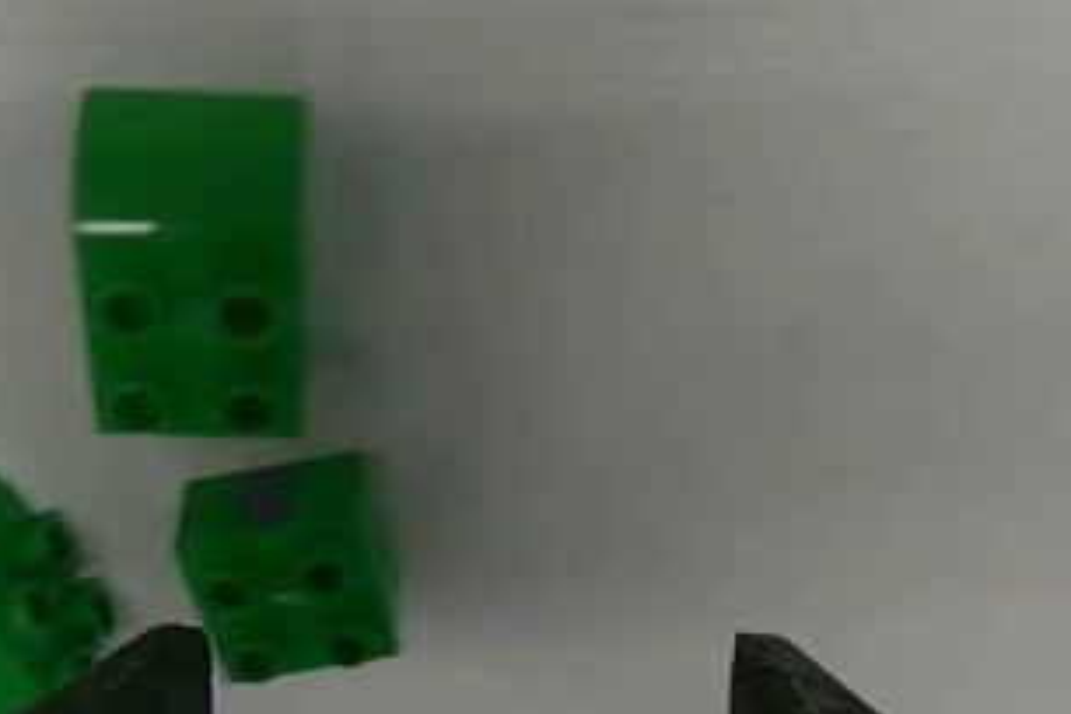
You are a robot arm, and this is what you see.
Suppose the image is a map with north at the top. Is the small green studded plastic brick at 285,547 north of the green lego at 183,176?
no
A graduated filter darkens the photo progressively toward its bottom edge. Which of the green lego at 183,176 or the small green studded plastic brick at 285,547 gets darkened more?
the small green studded plastic brick
